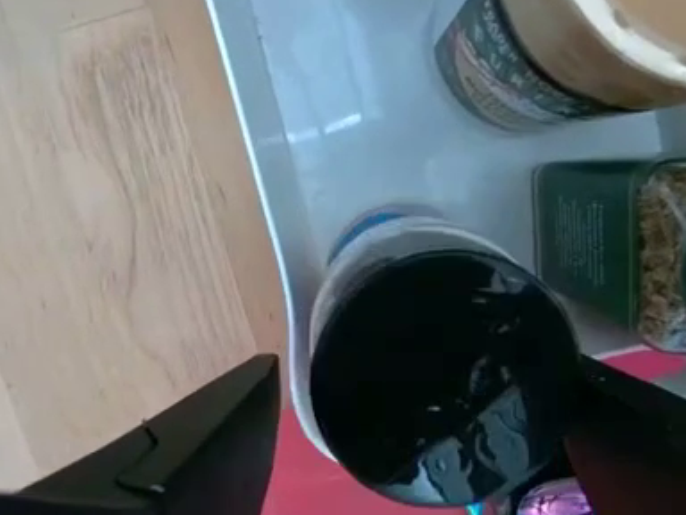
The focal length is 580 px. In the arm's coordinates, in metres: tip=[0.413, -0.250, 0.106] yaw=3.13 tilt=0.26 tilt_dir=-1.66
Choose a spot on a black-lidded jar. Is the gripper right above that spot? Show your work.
Black-lidded jar: pixel (438, 372)
Spot straight below the gripper: (415, 377)
Gap right in the image: about 0.002 m
Gap up in the image: about 0.005 m
Image right, in the arm's axes = (cos(yaw), sin(yaw)) = (cos(3.13), sin(3.13)) = (-1.000, 0.012)
Image up, in the arm's axes = (-sin(yaw), cos(yaw)) = (-0.012, -1.000)
Move = gap right * image right + gap up * image up = 0.002 * (-1.000, 0.012) + 0.005 * (-0.012, -1.000) = (-0.002, -0.005) m
Target = tip + move = (0.413, -0.250) + (-0.002, -0.005) = (0.411, -0.255) m
Distance to move = sqrt((-0.002)^2 + (-0.005)^2) = 0.005 m
Lined up (within 0.02 m)? 0.005 < 0.02, so yes
